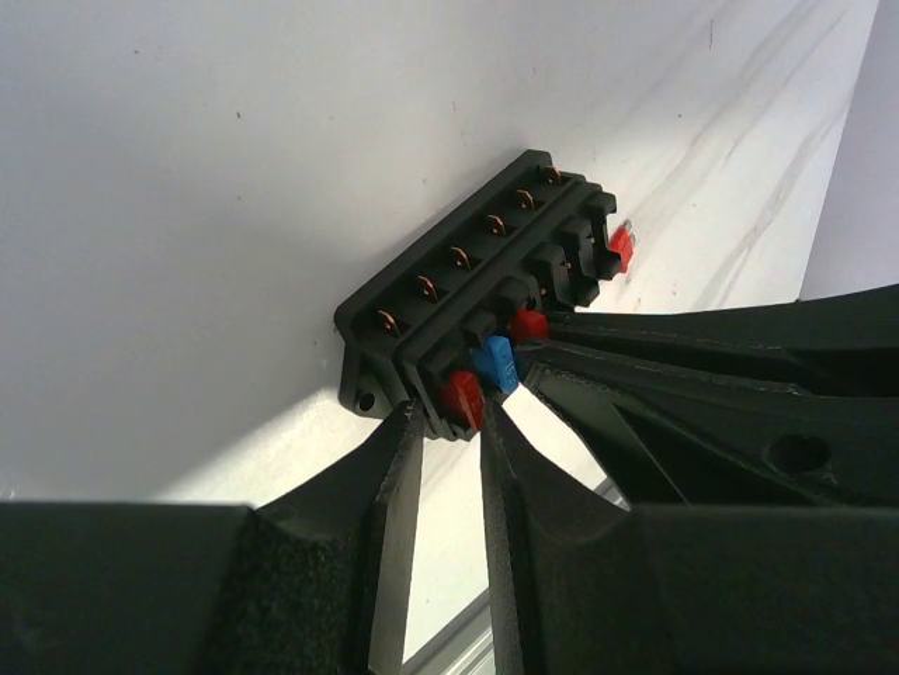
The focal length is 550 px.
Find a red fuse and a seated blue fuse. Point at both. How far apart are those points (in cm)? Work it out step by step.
Red fuse: at (464, 400), depth ≈ 14.3 cm
Seated blue fuse: at (495, 362), depth ≈ 14.8 cm
Gap in the image plane ≈ 1.3 cm
Depth gap = 14.8 - 14.3 = 0.5 cm
Total distance = sqrt(gap in the image plane^2 + depth gap^2) = sqrt(1.3^2 + 0.5^2) = 1.4 cm
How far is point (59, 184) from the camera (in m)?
0.097
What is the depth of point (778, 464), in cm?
9.2
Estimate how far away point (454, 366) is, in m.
0.144
